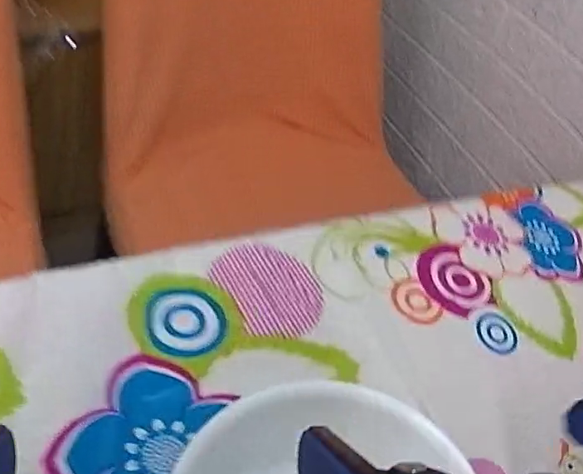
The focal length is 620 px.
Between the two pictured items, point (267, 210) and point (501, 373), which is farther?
point (267, 210)

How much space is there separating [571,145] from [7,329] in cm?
68.6

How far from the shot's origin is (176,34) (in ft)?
2.150

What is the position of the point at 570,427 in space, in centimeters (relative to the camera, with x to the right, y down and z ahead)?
(14.9, 9.3, 28.7)

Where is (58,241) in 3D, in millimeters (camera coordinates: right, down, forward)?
(-376, 4, 955)

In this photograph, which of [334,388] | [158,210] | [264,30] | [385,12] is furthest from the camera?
[385,12]

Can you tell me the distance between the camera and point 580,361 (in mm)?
329

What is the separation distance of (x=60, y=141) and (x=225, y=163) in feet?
1.048

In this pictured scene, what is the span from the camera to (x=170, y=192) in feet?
2.219

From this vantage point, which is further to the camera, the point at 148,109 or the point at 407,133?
the point at 407,133

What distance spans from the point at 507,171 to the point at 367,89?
220 millimetres

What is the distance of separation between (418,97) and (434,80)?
4.5 centimetres

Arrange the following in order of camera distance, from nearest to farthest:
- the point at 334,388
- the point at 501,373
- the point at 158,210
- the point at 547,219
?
1. the point at 334,388
2. the point at 501,373
3. the point at 547,219
4. the point at 158,210

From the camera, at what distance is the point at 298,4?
2.362ft

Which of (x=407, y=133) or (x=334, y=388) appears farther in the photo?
(x=407, y=133)

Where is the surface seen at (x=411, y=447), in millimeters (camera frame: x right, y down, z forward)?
(45, 74, 211)

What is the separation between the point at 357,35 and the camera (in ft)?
2.547

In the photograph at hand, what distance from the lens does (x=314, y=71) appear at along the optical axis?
2.541ft

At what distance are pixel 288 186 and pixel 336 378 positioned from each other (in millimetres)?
478

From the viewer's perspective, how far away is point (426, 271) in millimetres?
342

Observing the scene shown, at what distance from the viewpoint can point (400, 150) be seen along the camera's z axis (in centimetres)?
100.3

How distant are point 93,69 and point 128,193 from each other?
0.300m

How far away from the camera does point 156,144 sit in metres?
0.696
